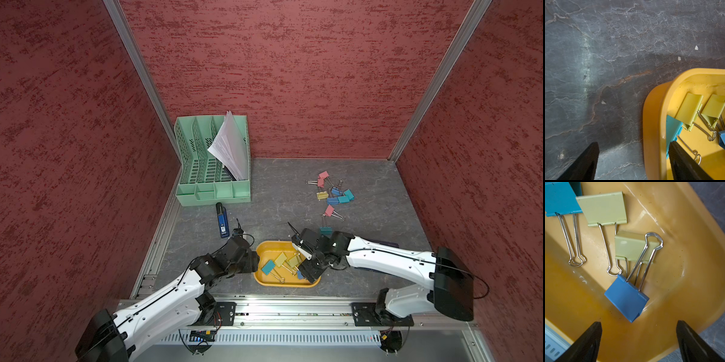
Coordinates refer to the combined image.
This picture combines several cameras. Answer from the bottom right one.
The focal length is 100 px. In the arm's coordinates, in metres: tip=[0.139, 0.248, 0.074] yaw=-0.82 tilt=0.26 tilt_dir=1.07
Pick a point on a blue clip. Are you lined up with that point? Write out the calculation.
Blue clip: at (626, 297)
Spot straight below the gripper: (640, 310)
Error right in the image ≈ -0.018 m
Error up in the image ≈ 0.011 m
Image right, in the arm's axes = (cos(yaw), sin(yaw)) = (cos(-0.82), sin(-0.82)) = (0.682, -0.731)
Image up, in the arm's axes = (-sin(yaw), cos(yaw)) = (0.731, 0.682)
Move = error right · image right + error up · image up = -0.018 · (0.682, -0.731) + 0.011 · (0.731, 0.682) = (-0.004, 0.021) m
Goal = tip + move = (0.139, 0.248) + (-0.004, 0.021) = (0.135, 0.269) m
Length of the move = √((-0.004)² + 0.021²) = 0.021 m
Lined up (within 0.02 m)? 0.021 ≥ 0.02, so no
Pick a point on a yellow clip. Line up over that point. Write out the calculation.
Yellow clip: at (631, 245)
Spot straight below the gripper: (640, 310)
Error right in the image ≈ -0.012 m
Error up in the image ≈ 0.070 m
Image right, in the arm's axes = (cos(yaw), sin(yaw)) = (cos(-0.82), sin(-0.82)) = (0.682, -0.731)
Image up, in the arm's axes = (-sin(yaw), cos(yaw)) = (0.731, 0.682)
Move = error right · image right + error up · image up = -0.012 · (0.682, -0.731) + 0.070 · (0.731, 0.682) = (0.043, 0.057) m
Goal = tip + move = (0.139, 0.248) + (0.043, 0.057) = (0.182, 0.305) m
Length of the move = √(0.043² + 0.057²) = 0.071 m
Lined up to begin with (within 0.02 m)? 0.071 ≥ 0.02, so no
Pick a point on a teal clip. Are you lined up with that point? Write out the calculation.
Teal clip: at (554, 197)
Spot straight below the gripper: (640, 310)
Error right in the image ≈ -0.101 m
Error up in the image ≈ 0.120 m
Image right, in the arm's axes = (cos(yaw), sin(yaw)) = (cos(-0.82), sin(-0.82)) = (0.682, -0.731)
Image up, in the arm's axes = (-sin(yaw), cos(yaw)) = (0.731, 0.682)
Move = error right · image right + error up · image up = -0.101 · (0.682, -0.731) + 0.120 · (0.731, 0.682) = (0.019, 0.156) m
Goal = tip + move = (0.139, 0.248) + (0.019, 0.156) = (0.158, 0.404) m
Length of the move = √(0.019² + 0.156²) = 0.157 m
Lined up (within 0.02 m)? 0.157 ≥ 0.02, so no
